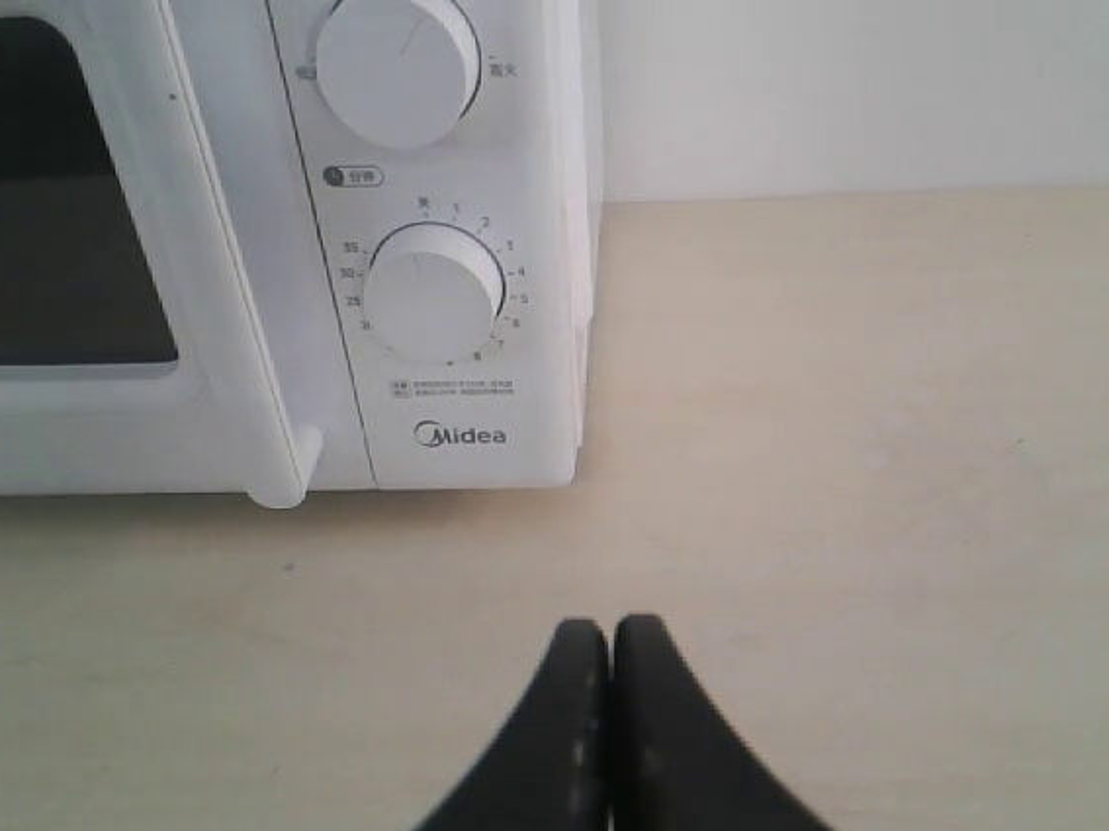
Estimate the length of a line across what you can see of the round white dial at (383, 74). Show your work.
Real size ~ 4.6 cm
Endpoints: (317, 74), (478, 74)
Apparent size = 478 - 317 = 161 px
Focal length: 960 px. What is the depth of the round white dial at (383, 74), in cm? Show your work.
Distance from the camera = focal length * real size / apparent size = 960 * 4.6 / 161 = 27.4 cm
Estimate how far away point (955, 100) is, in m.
0.637
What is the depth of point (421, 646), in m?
0.348
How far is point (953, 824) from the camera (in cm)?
28.6
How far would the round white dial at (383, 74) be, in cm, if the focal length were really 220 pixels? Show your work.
Distance from the camera = focal length * real size / apparent size = 220 * 4.6 / 161 = 6.3 cm
